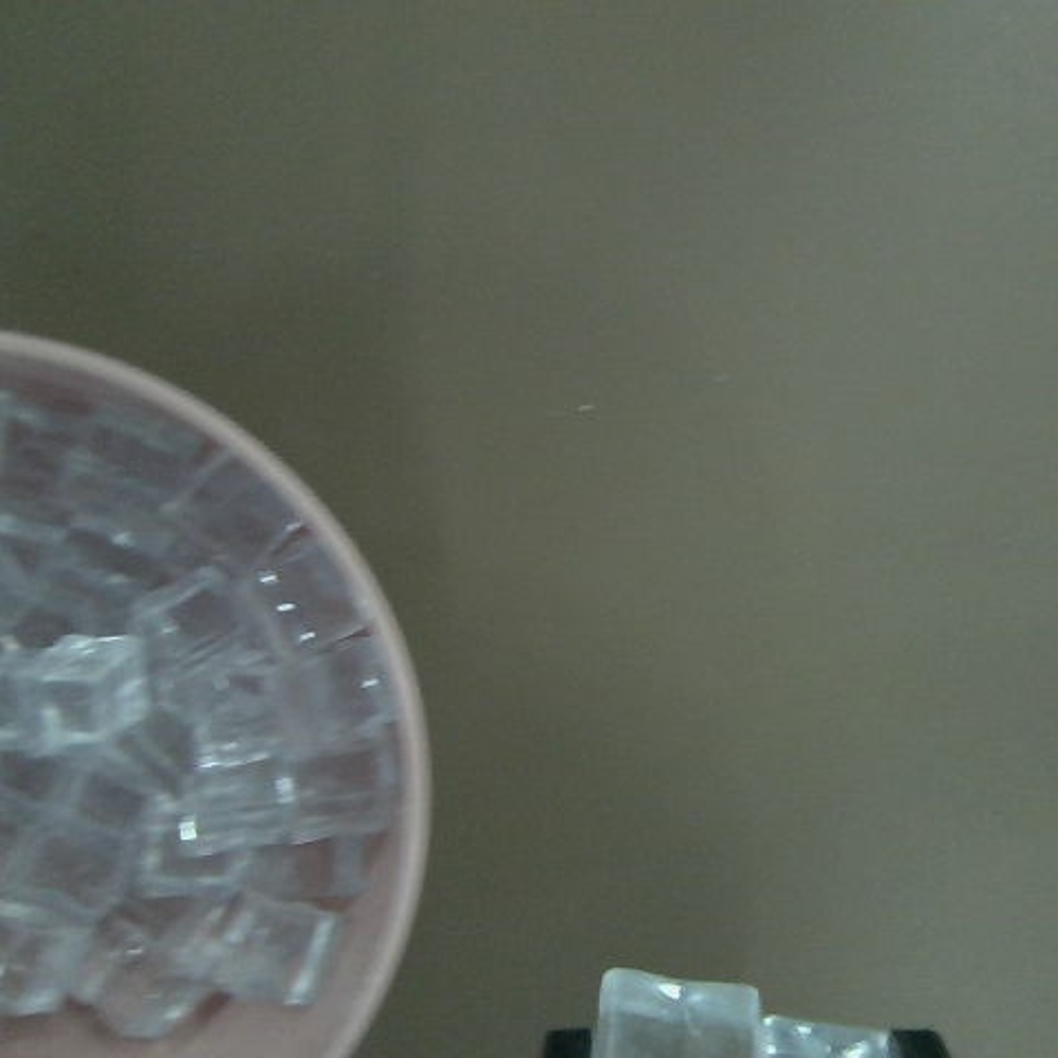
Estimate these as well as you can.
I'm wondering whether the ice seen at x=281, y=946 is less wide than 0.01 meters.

No.

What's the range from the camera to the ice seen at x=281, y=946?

10.2 inches, roughly.

